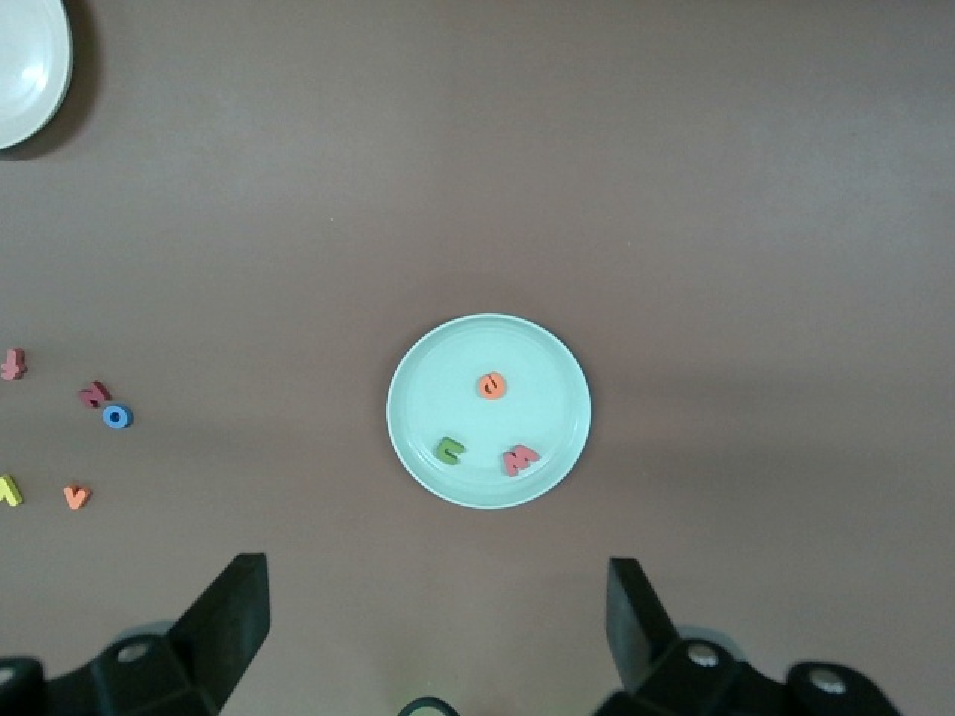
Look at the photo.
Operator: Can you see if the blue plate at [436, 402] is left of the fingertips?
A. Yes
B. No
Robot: A.
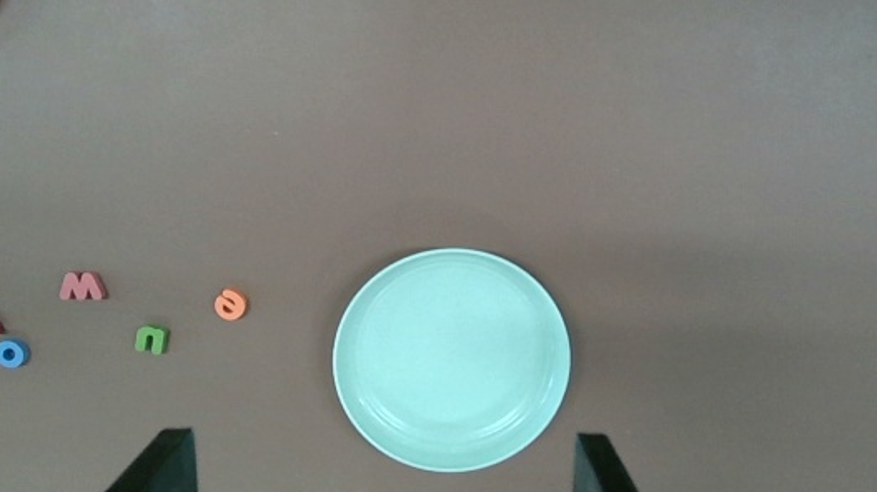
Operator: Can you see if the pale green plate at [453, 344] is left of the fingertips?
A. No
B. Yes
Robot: A.
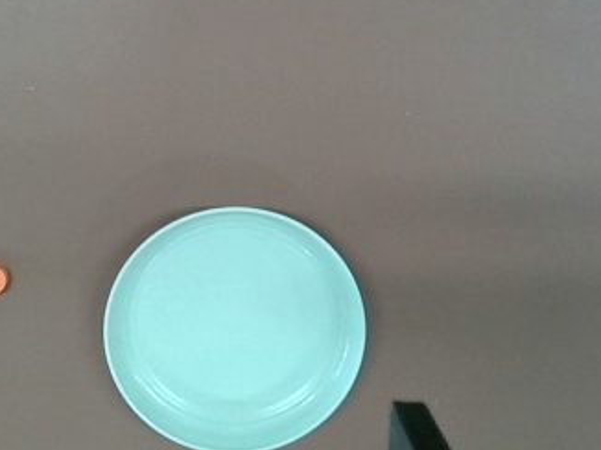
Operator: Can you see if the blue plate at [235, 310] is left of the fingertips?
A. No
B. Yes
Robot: A.
